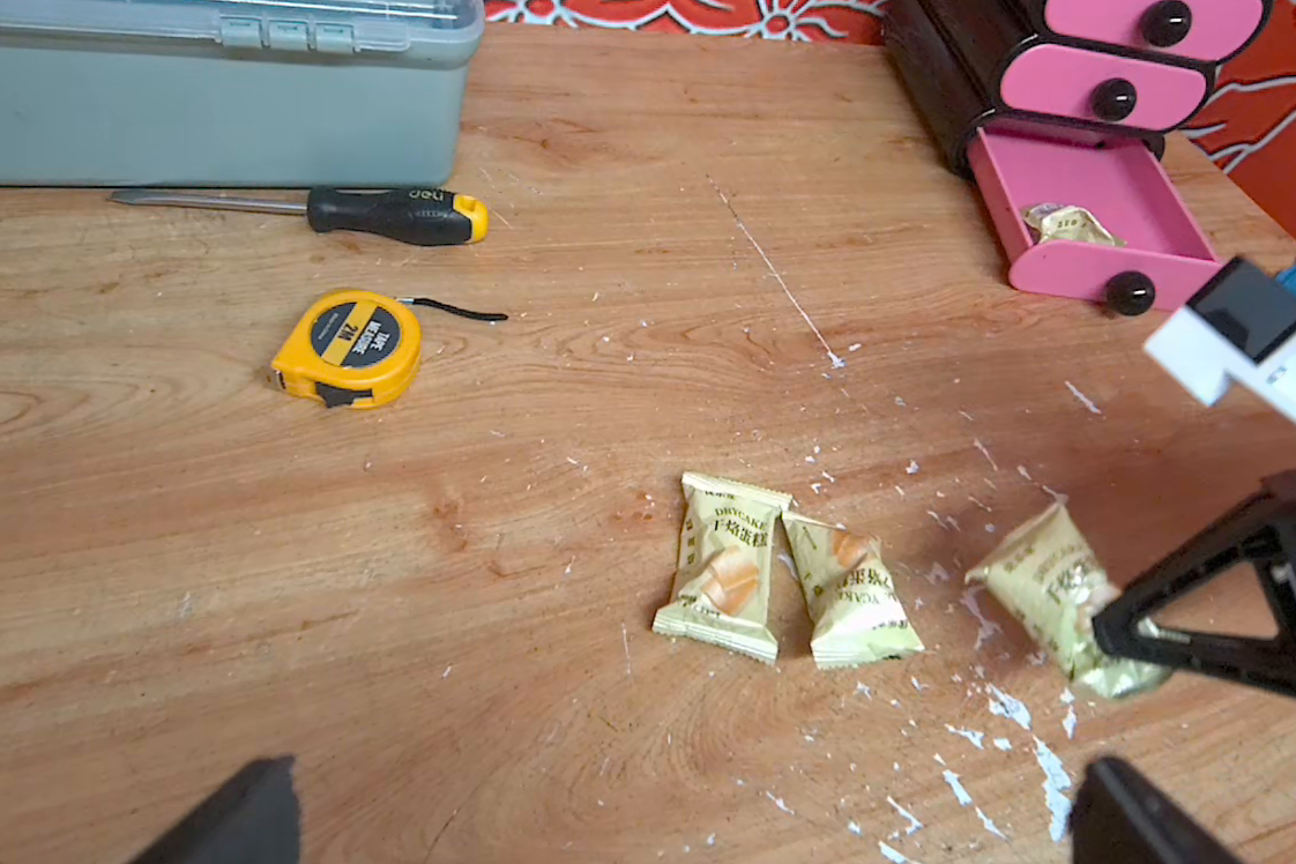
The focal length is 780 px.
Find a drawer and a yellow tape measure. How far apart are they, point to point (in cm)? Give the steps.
Drawer: at (1059, 79), depth ≈ 58.1 cm
Yellow tape measure: at (351, 354), depth ≈ 37.0 cm
Difference in the image plane ≈ 48.2 cm
Depth difference = 58.1 − 37.0 = 21.1 cm
Total distance = √(difference in the image plane² + depth difference²) = √(48.2² + 21.1²) = 52.6 cm
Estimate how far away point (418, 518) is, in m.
0.347
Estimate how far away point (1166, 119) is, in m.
0.615
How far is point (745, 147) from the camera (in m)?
0.596
